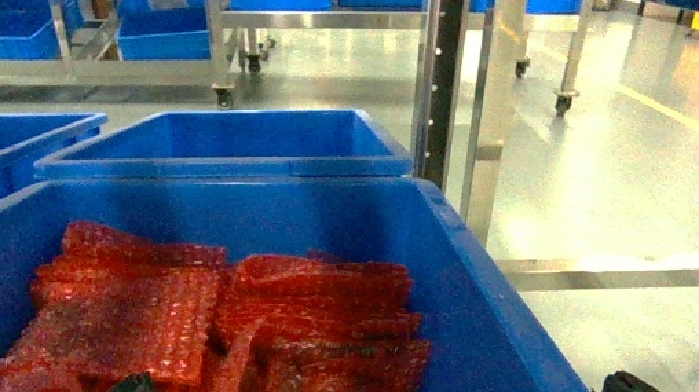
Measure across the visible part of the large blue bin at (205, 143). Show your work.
Real span ~ 34.8 cm
Edges: (76, 145), (398, 142)
Span in the image = sqrt((398 - 76)**2 + (145 - 142)**2) = 322 px
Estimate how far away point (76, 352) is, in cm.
35.4
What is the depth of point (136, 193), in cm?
48.1
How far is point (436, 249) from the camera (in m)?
0.376
